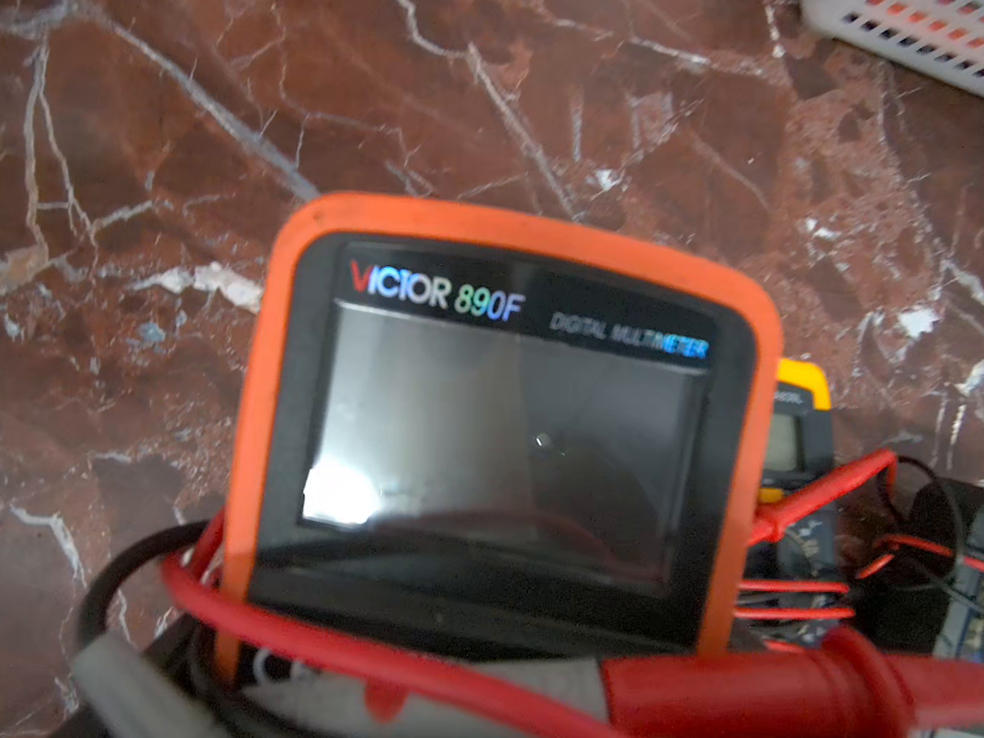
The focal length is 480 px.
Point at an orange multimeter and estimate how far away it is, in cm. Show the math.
Location: (427, 367)
Edges: (243, 387), (756, 488)
Size in pixels = sqrt((756 - 243)**2 + (488 - 387)**2) = 523 px
True size ~ 7.5 cm
Distance = focal length * true size / size in pixels = 480 * 7.5 / 523 = 6.9 cm
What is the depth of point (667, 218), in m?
0.234
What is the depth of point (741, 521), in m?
0.068
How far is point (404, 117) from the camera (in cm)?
22.7
